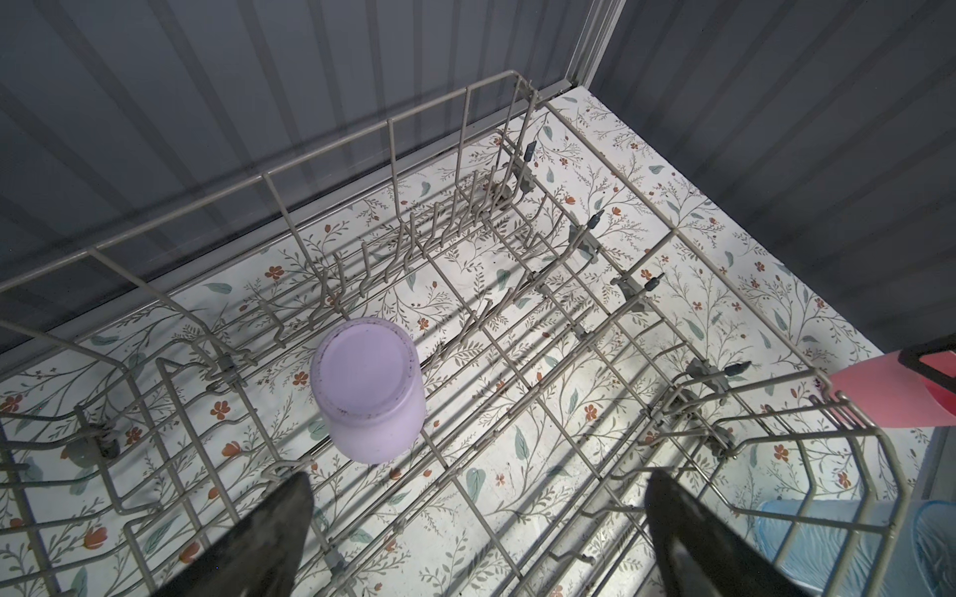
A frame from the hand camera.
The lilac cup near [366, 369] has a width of 5.8 cm.
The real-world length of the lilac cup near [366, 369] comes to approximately 9.3 cm.
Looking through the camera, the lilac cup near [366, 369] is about 19.3 cm away.
